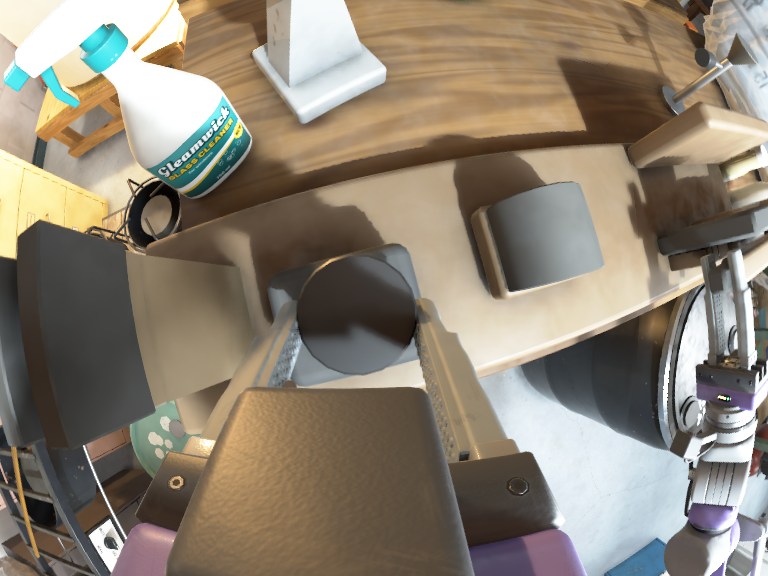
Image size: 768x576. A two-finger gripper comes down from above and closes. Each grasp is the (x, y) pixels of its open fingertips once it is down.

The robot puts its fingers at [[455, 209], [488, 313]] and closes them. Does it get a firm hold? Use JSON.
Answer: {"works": false, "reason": "misses"}

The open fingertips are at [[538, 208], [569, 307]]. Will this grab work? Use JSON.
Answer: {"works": false, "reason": "finger_hits_object"}

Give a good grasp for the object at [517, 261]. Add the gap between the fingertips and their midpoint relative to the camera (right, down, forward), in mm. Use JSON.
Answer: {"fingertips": [[528, 187], [561, 288]], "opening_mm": 85, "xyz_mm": [129, -40, 234]}

